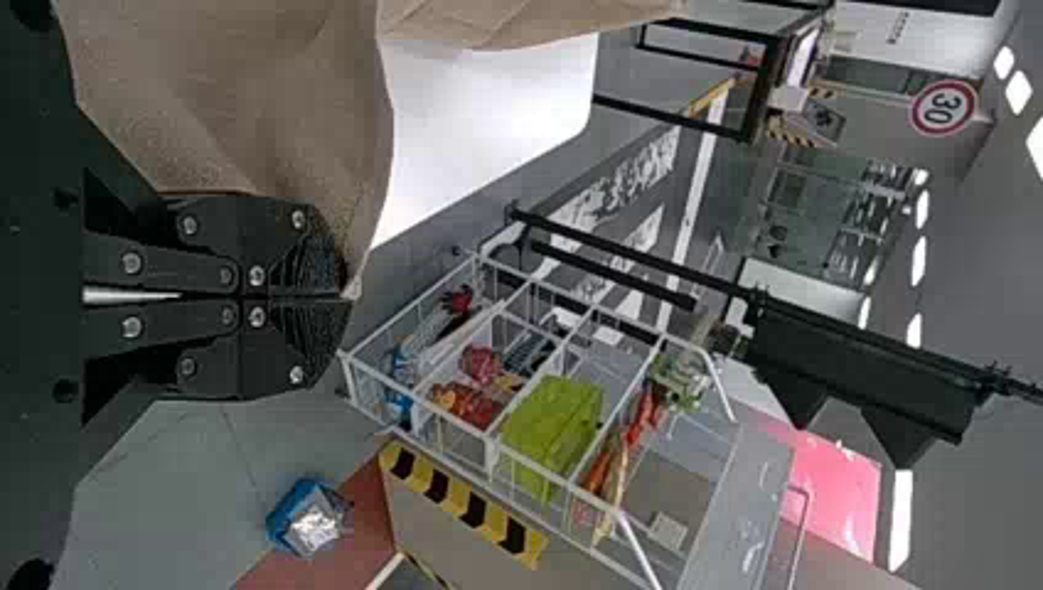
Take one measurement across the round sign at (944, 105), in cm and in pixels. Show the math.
True size ≈ 44.2 cm
Opposite edges: (944, 82), (944, 133)
Size in pixels = 133 - 82 = 51 px
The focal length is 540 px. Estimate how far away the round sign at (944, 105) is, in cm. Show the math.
Depth = focal length × true size / size in pixels = 540 × 44.2 / 51 = 468.0 cm
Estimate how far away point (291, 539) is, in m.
1.828
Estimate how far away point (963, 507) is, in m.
3.589
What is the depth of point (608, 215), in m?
3.617
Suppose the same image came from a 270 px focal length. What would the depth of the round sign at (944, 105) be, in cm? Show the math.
Depth = focal length × true size / size in pixels = 270 × 44.2 / 51 = 234.0 cm
